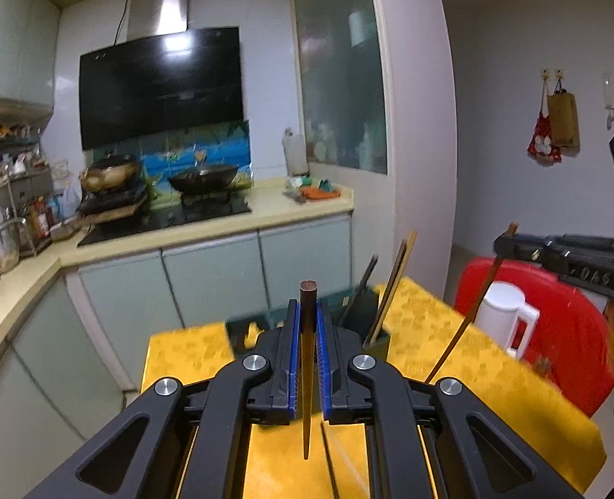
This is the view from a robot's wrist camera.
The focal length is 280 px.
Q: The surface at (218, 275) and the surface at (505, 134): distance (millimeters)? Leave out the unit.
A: 2039
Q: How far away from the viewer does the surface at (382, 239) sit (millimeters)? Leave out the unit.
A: 964
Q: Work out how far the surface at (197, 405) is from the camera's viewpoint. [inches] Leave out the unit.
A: 2.5
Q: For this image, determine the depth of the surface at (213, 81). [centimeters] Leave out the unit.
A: 110.5
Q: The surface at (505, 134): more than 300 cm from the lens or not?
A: No.
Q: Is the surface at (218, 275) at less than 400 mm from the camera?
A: No.
